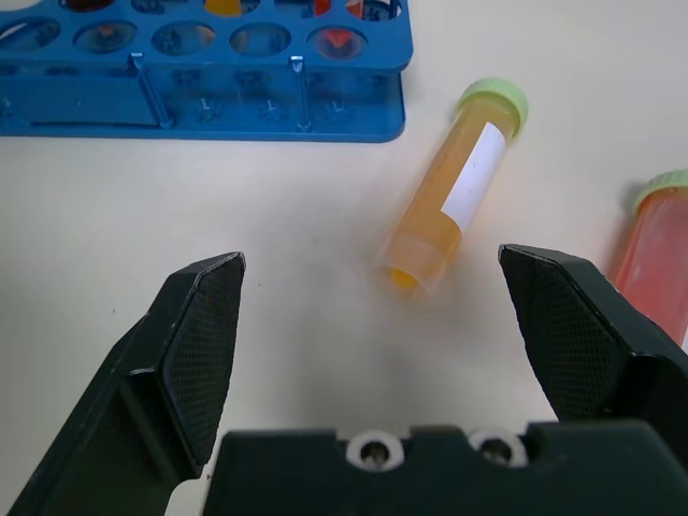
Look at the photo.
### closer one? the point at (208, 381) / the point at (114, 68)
point at (208, 381)

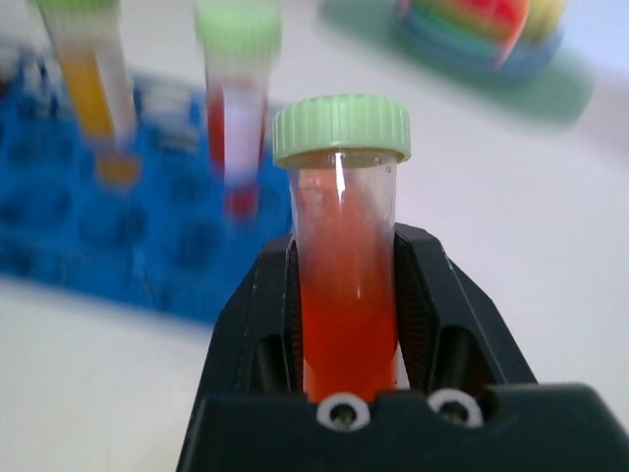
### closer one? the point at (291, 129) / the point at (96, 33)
point at (291, 129)

